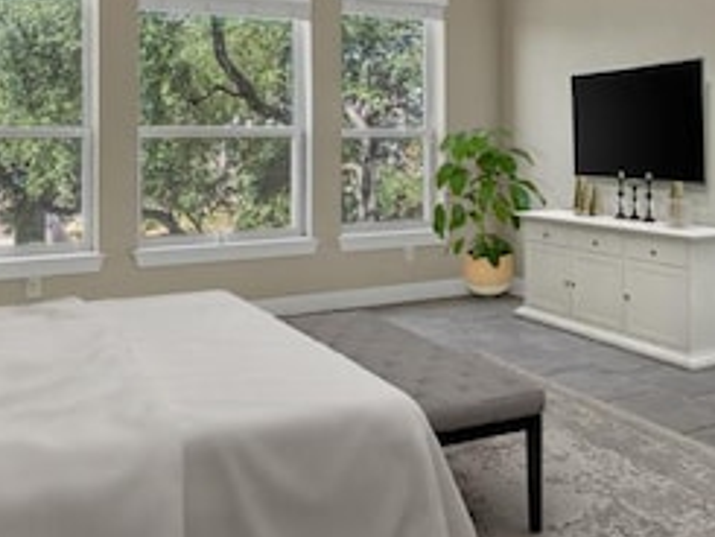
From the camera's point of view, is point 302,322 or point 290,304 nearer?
point 302,322

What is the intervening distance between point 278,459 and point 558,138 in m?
4.72

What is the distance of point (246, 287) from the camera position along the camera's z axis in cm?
606

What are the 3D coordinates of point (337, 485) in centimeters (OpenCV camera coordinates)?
(-4, 53, 230)

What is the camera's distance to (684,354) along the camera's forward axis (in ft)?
16.3

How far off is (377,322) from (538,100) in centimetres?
354

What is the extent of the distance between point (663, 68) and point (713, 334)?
1.68 meters

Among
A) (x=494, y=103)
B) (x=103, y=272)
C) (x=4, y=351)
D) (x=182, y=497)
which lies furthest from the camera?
(x=494, y=103)

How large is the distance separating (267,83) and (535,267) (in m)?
2.28

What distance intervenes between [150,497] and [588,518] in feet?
5.30

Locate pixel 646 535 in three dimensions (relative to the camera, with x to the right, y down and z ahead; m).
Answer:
(0.94, 0.84, 2.93)

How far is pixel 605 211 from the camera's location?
6.05 metres

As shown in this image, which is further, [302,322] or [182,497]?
[302,322]

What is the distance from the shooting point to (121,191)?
557 cm

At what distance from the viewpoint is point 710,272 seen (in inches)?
196

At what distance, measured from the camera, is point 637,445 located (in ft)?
12.2

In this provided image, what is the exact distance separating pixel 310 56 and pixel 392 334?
3.10 metres

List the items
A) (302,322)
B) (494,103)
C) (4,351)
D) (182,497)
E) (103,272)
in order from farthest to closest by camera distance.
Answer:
(494,103)
(103,272)
(302,322)
(4,351)
(182,497)

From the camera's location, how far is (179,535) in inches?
83.2

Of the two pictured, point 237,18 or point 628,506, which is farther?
point 237,18

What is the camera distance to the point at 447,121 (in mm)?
6735

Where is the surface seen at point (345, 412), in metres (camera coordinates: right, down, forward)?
(-0.02, 0.36, 2.35)

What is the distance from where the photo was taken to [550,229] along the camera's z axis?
5.98 metres
